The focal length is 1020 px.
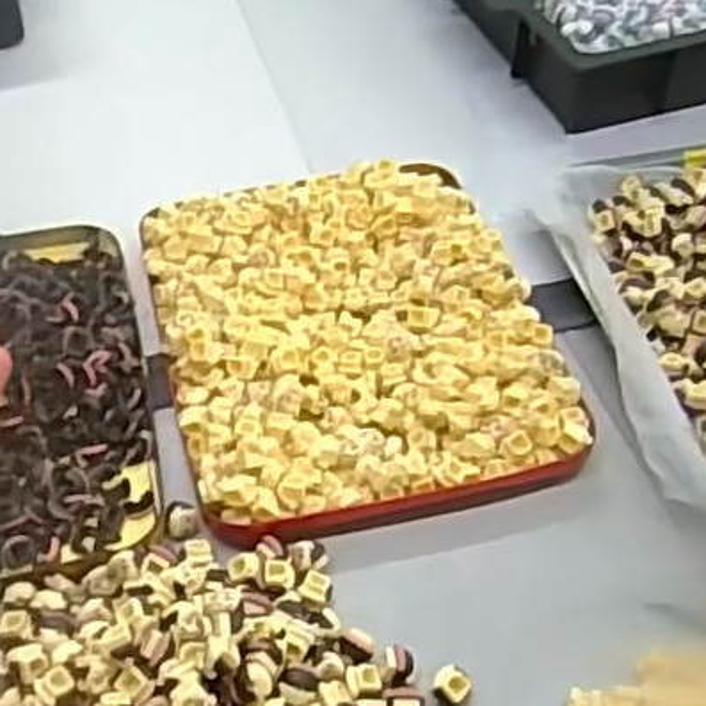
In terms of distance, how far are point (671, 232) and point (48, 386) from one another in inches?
14.04

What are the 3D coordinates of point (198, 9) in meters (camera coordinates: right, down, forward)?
(-0.126, -0.276, 0.834)

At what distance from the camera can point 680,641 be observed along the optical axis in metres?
0.445

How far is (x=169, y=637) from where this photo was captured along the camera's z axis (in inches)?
15.74

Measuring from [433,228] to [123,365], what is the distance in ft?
0.655

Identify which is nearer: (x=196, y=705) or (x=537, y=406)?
(x=196, y=705)

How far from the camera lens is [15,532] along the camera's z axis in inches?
18.35

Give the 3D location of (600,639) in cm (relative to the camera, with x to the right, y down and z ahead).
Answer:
(10.8, 12.6, 44.8)

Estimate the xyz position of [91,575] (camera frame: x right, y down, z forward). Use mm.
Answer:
(-118, 100, 448)

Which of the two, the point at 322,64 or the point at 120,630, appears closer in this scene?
the point at 120,630

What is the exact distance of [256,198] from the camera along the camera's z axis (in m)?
0.618

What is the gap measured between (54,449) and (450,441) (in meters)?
0.199

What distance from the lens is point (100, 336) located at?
0.547 meters

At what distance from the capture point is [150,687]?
1.276 feet

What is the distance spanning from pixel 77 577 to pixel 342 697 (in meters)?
0.134

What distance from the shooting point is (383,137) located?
0.744 m

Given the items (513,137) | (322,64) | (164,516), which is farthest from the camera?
(322,64)

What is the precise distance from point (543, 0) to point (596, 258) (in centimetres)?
24.6

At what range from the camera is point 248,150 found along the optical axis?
754mm

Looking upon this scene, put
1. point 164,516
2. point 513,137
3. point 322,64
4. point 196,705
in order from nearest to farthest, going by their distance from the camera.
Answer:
point 196,705, point 164,516, point 513,137, point 322,64

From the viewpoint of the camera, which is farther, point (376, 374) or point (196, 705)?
point (376, 374)

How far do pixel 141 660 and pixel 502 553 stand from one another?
0.589 ft

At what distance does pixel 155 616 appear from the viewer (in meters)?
0.408
